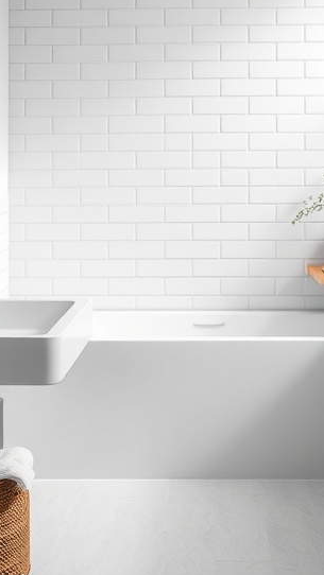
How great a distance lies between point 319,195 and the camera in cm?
430

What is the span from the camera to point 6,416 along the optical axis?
12.7 ft

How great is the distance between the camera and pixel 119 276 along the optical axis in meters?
4.39

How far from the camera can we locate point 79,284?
4.41m

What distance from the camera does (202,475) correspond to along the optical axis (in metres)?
3.85

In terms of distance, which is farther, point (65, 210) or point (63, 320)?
point (65, 210)

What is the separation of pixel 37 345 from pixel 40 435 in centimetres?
137

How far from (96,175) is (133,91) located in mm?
482

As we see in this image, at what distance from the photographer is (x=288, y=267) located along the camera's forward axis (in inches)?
171

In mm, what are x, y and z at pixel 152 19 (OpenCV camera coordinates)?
(-52, -1395, 4192)

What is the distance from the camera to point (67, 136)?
431 cm

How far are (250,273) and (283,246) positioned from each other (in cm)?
22

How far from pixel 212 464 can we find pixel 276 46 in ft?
6.92

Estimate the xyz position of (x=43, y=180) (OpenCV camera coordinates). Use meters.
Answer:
(-0.63, -0.56, 4.34)

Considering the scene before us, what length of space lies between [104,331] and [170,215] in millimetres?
690

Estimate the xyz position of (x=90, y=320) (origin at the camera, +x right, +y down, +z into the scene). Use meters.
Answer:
(-0.28, 0.13, 3.32)

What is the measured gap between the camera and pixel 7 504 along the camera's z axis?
260cm

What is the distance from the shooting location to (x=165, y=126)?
168 inches

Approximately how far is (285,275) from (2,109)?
170cm

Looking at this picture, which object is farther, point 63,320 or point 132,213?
point 132,213
